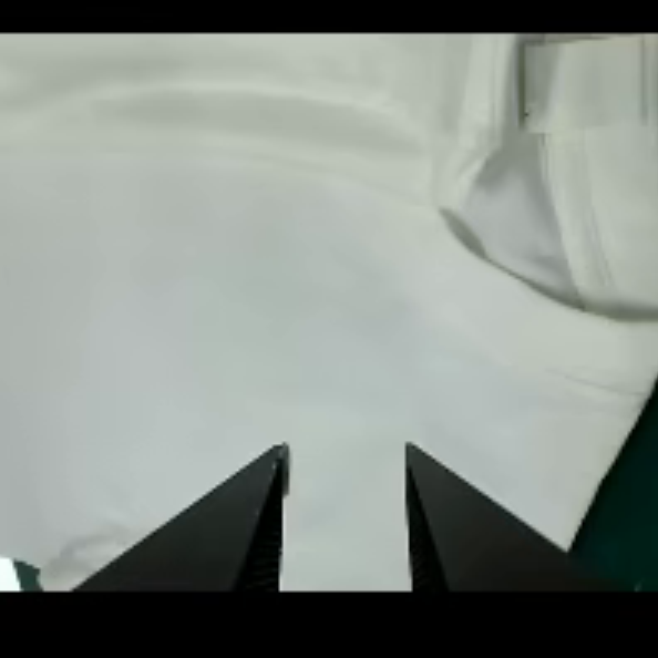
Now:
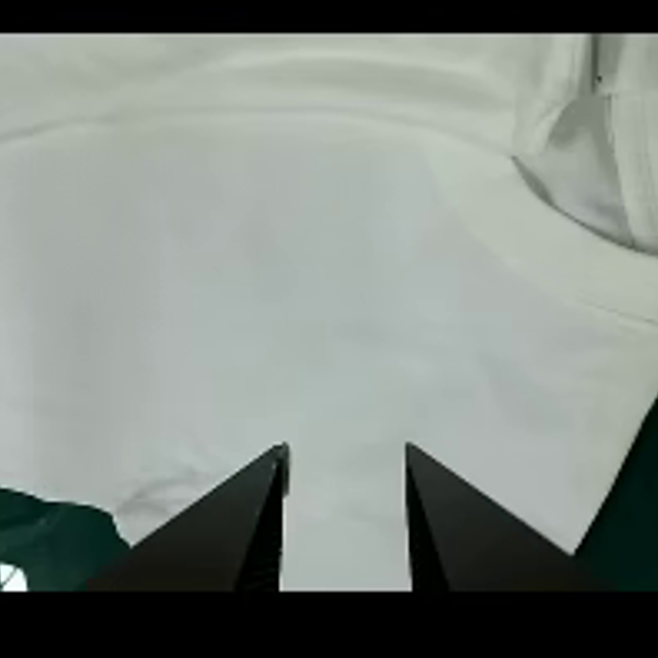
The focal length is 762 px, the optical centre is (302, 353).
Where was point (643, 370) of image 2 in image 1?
[596, 435]
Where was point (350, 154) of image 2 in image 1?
[251, 199]
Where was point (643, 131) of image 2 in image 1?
[583, 174]
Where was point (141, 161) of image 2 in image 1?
[16, 207]
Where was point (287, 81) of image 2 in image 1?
[169, 116]
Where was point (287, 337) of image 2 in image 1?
[204, 396]
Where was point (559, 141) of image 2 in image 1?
[486, 186]
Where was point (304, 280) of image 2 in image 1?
[215, 337]
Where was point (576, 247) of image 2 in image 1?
[515, 304]
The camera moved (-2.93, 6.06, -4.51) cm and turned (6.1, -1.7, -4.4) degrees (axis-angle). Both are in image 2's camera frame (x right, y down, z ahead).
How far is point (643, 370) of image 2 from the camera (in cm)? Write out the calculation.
Match in image 1: (596, 435)
Lens distortion: small
Corrected for the turn = (596, 435) rotated by (-6.1, 1.7, 4.4) degrees = (618, 544)
Parallax in y = 544 − 370 = 174 px
Pixels from centre = 544 − 353 = 191 px
Depth = (focal length × move down − pixels from centre × move ahead) / parallax = (762 × 6.06 − 191 × (-4.51)) / 174 = (4617.72 − (-861.41)) / 174 = 5479.13 / 174 = 31.5 cm
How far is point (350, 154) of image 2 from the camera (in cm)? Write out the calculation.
Match in image 1: (251, 199)
Lens distortion: small
Corrected for the turn = (251, 199) rotated by (-6.1, 1.7, 4.4) degrees = (283, 280)
Parallax in y = 280 − 154 = 126 px
Pixels from centre = 280 − 353 = -73 px
Depth = (focal length × move down − pixels from centre × move ahead) / parallax = (762 × 6.06 − (-73) × (-4.51)) / 126 = (4617.72 − 329.23) / 126 = 4288.49 / 126 = 34.0 cm
